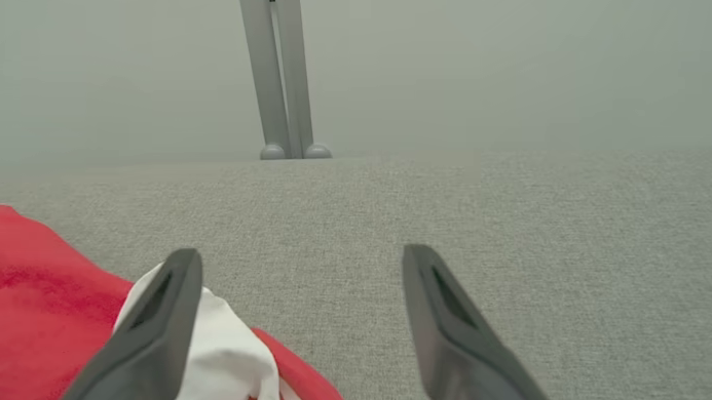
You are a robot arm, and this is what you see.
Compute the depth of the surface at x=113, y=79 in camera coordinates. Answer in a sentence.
The range from the camera to the surface at x=113, y=79 is 71.3cm.
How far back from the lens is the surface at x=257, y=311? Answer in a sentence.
The camera is separated from the surface at x=257, y=311 by 27.6cm.
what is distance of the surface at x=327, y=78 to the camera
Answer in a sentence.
The depth of the surface at x=327, y=78 is 69.4cm.
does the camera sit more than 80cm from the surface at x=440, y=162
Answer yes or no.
No
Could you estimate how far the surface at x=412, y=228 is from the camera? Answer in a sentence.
The camera sees the surface at x=412, y=228 at a depth of 33.9cm.
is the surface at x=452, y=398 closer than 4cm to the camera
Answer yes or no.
No
